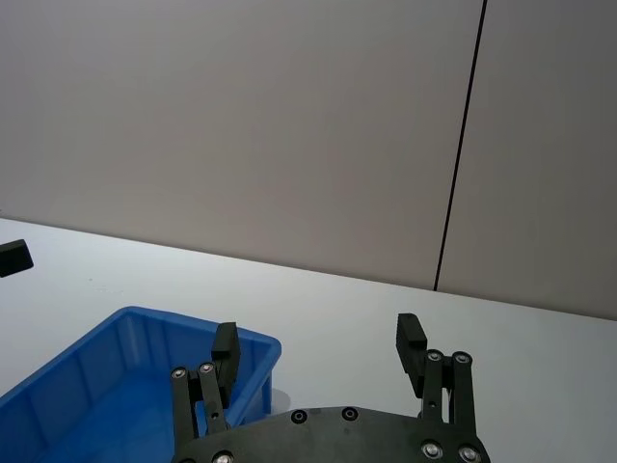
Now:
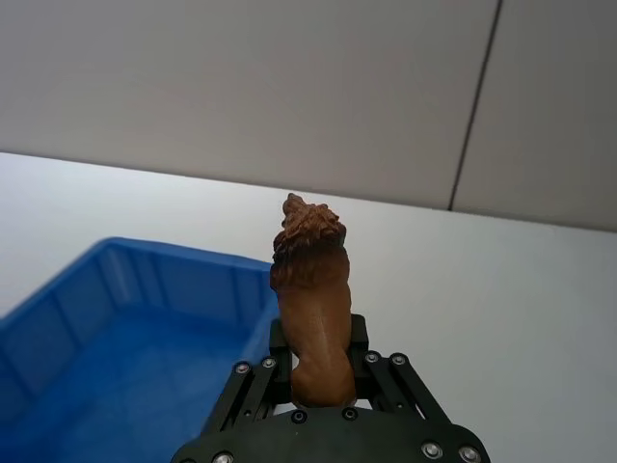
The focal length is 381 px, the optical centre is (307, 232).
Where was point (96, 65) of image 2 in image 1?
[131, 157]
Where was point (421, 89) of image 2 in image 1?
[404, 184]
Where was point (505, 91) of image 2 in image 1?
[475, 187]
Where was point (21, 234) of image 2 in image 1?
[50, 300]
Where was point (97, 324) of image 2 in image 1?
[109, 384]
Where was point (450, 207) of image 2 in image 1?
[435, 288]
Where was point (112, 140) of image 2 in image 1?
[137, 218]
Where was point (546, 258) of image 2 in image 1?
[521, 337]
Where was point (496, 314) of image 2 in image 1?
hidden
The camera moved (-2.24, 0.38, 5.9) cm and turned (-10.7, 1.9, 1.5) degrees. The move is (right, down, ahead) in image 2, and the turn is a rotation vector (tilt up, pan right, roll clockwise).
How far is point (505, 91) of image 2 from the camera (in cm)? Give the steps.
Match in image 1: (475, 187)
Lens distortion: small
Without the rotation = (475, 187) rotated by (10.7, -1.9, -1.5) degrees = (464, 109)
Parallax in x = 464 - 505 = -41 px
Pixels from centre = 464 - 307 = 157 px
Depth = (focal length * move right - pixels from centre * move ahead) / parallax = (381 * (-2.24) - 157 * 5.9) / (-41) = (-853.44 - 926.3) / (-41) = -1779.74 / (-41) = 43.4 cm
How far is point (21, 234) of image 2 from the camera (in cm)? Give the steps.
Match in image 1: (50, 300)
Lens distortion: small
Without the rotation = (50, 300) rotated by (10.7, -1.9, -1.5) degrees = (37, 236)
Parallax in x = 37 - 21 = 16 px
Pixels from centre = 37 - 307 = -270 px
Depth = (focal length * move right - pixels from centre * move ahead) / parallax = (381 * (-2.24) - (-270) * 5.9) / 16 = (-853.44 - (-1593)) / 16 = 739.56 / 16 = 46.2 cm
